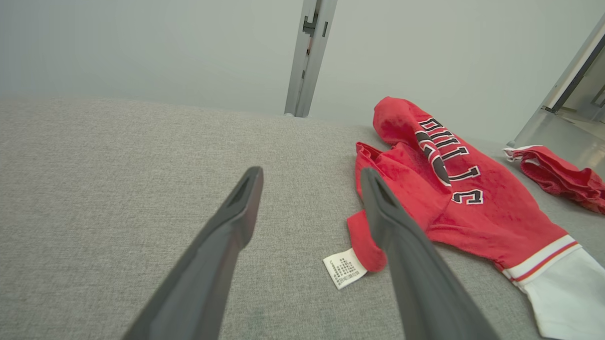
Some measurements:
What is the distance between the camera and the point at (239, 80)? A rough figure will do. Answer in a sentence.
The point at (239, 80) appears at a camera distance of 64 cm.
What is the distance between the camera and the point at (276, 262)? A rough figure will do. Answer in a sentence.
The point at (276, 262) appears at a camera distance of 19 cm.
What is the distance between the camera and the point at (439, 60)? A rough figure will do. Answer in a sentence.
The point at (439, 60) appears at a camera distance of 72 cm.
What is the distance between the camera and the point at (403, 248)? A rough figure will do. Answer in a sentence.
The point at (403, 248) appears at a camera distance of 7 cm.
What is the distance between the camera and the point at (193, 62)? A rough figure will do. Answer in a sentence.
The point at (193, 62) appears at a camera distance of 59 cm.
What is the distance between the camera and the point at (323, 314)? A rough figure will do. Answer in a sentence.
The point at (323, 314) appears at a camera distance of 17 cm.
